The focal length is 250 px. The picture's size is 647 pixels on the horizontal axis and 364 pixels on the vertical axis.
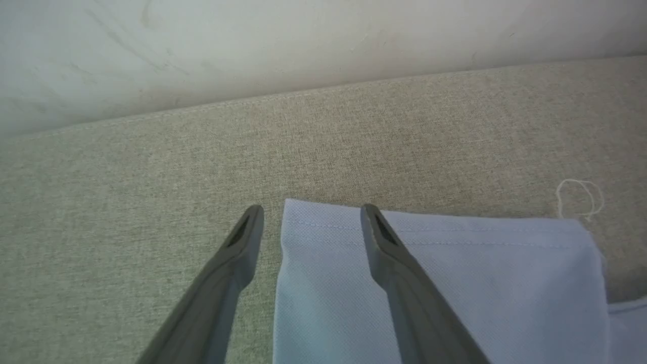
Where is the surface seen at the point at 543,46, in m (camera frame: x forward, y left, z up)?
(0.255, -0.242, 0.142)

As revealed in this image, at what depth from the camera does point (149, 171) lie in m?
0.150

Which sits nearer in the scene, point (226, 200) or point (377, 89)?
point (226, 200)

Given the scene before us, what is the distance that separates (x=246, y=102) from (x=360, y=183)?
99 millimetres

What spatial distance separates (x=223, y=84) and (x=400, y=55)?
0.196m

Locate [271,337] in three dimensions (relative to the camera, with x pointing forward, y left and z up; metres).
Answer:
(0.117, 0.023, -0.077)

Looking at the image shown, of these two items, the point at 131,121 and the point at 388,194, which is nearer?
the point at 388,194

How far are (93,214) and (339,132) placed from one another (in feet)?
0.510

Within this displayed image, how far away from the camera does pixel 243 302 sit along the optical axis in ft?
0.404

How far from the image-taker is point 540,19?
0.220 meters

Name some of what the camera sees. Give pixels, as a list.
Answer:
- loose thread [579,197]

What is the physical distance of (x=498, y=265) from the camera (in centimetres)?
12.0

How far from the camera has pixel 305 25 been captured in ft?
0.705

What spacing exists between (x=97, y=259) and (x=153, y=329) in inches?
2.06

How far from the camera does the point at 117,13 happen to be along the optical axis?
0.611ft

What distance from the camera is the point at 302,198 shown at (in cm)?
14.0

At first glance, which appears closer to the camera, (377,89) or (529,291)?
(529,291)

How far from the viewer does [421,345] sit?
0.054 m
